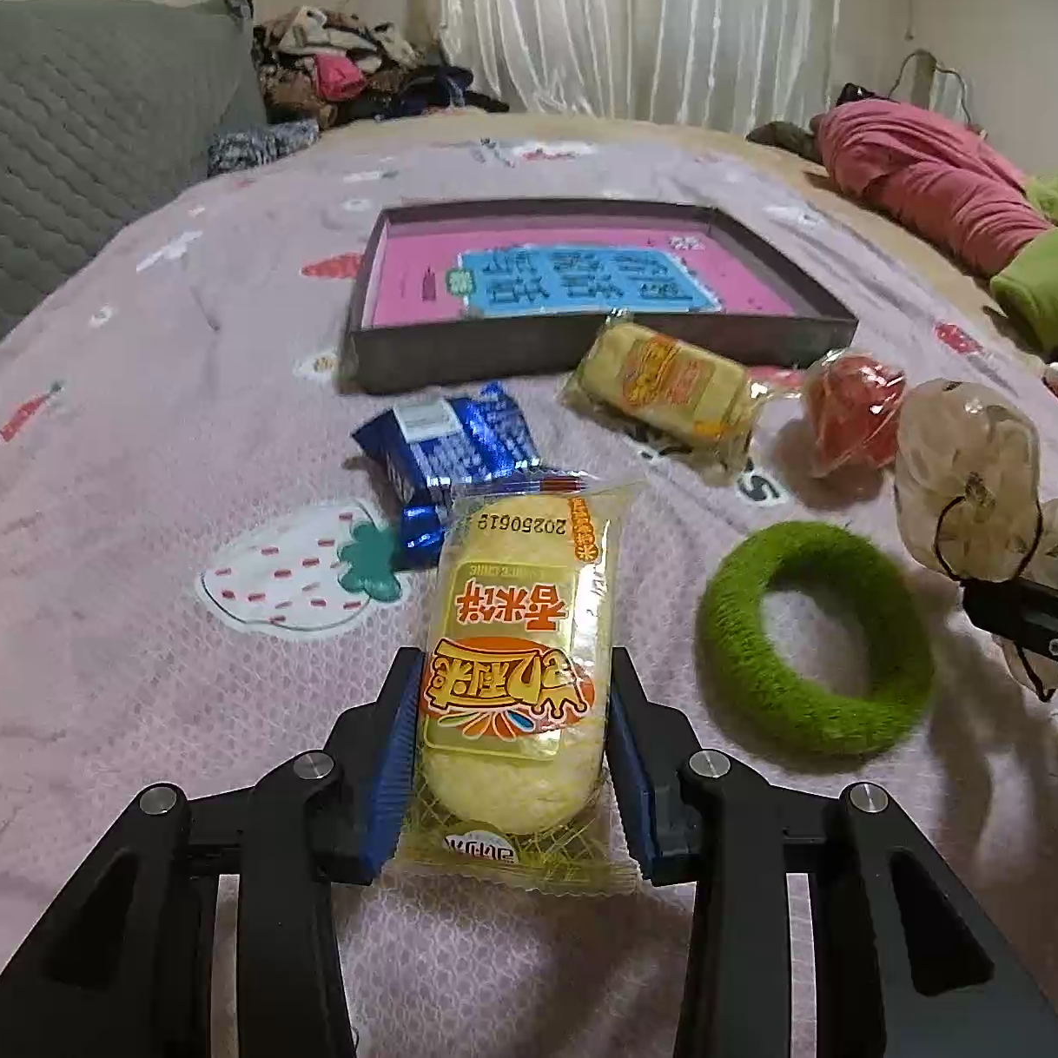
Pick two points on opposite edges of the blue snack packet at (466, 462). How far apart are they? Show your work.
Actual size ~ 5.3 cm
Opposite edges: (395, 491), (531, 437)
Apparent size = sqrt((531 - 395)**2 + (491 - 437)**2) = 146 px
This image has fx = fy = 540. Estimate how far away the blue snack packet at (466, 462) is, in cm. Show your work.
Depth = focal length * actual size / apparent size = 540 * 5.3 / 146 = 19.6 cm
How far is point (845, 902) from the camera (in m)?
0.050
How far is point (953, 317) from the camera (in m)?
0.368
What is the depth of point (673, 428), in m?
0.216
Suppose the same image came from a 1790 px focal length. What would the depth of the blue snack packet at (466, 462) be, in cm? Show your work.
Depth = focal length * actual size / apparent size = 1790 * 5.3 / 146 = 65.0 cm
